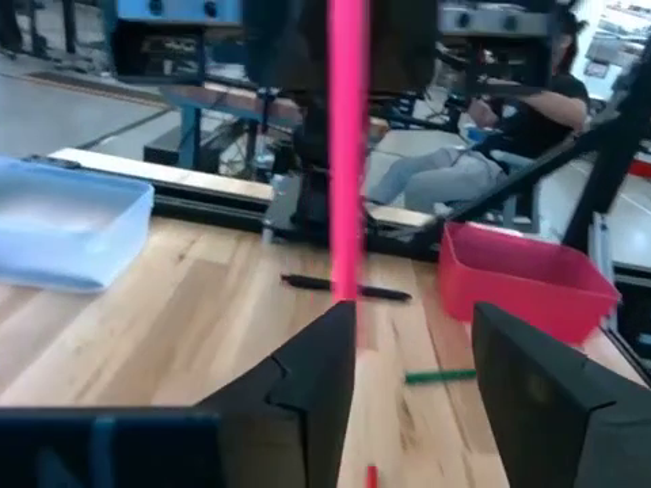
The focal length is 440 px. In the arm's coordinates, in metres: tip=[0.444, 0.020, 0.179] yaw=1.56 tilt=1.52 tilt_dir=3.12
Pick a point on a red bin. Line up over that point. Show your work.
Red bin: at (536, 296)
Where the gripper would land: below the picture
Offset right in the picture: about 0.185 m
Offset up in the picture: about 0.318 m
Picture right, in the arm's axes = (cos(yaw), sin(yaw)) = (cos(1.56), sin(1.56)) = (0.011, 1.000)
Picture up, in the arm's axes = (-sin(yaw), cos(yaw)) = (-1.000, 0.011)
Move = offset right * picture right + offset up * picture up = 0.185 * (0.011, 1.000) + 0.318 * (-1.000, 0.011) = (-0.316, 0.188) m
Goal = tip + move = (0.444, 0.020) + (-0.316, 0.188) = (0.128, 0.208) m
Distance to move = sqrt((-0.316)^2 + 0.188^2) = 0.368 m
Already lined up (within 0.02 m)? 0.368 >= 0.02, so no
